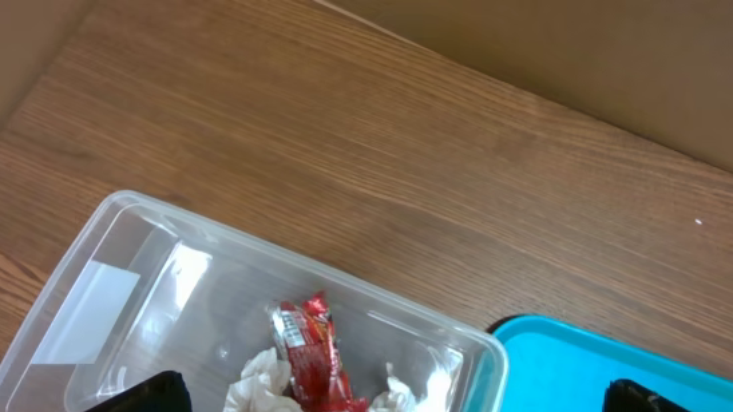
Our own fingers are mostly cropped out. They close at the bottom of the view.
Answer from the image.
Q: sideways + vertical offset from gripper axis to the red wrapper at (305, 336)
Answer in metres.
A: 0.076 to the left / 0.157 down
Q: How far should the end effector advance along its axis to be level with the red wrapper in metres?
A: 0.218
